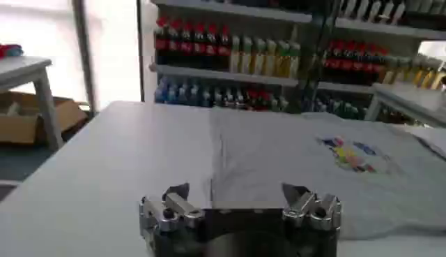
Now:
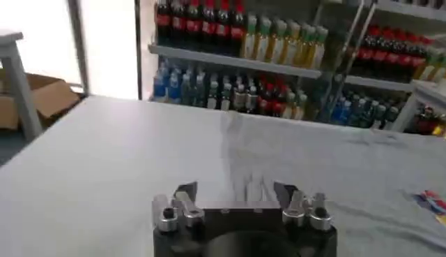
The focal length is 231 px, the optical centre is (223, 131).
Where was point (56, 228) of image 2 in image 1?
[109, 165]
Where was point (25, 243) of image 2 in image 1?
[95, 170]
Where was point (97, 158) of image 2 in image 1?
[125, 135]
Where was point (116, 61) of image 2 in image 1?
[120, 80]
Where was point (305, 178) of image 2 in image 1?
[260, 144]
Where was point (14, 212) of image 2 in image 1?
[85, 158]
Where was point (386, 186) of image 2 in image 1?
[315, 148]
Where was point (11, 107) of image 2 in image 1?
[29, 124]
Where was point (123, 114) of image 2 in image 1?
[138, 112]
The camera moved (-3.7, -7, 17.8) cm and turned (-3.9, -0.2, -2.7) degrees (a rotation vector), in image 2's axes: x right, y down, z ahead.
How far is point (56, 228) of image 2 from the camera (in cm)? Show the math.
In image 1: (109, 165)
Lens distortion: small
Without the rotation = (109, 165) rotated by (3.9, 0.2, 2.7) degrees = (110, 144)
Parallax in y = 144 - 228 = -84 px
Pixels from centre = 144 - 131 = 13 px
Depth = (focal length × move down - pixels from centre × move ahead) / parallax = (231 × (-7) - 13 × 17.8) / (-84) = (-1617 - 231.4) / (-84) = -1848.4 / (-84) = 22.0 cm
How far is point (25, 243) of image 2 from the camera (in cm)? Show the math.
In image 1: (95, 170)
Lens distortion: small
Without the rotation = (95, 170) rotated by (3.9, 0.2, 2.7) degrees = (96, 148)
Parallax in y = 148 - 243 = -95 px
Pixels from centre = 148 - 131 = 17 px
Depth = (focal length × move down - pixels from centre × move ahead) / parallax = (231 × (-7) - 17 × 17.8) / (-95) = (-1617 - 302.6) / (-95) = -1919.6 / (-95) = 20.2 cm
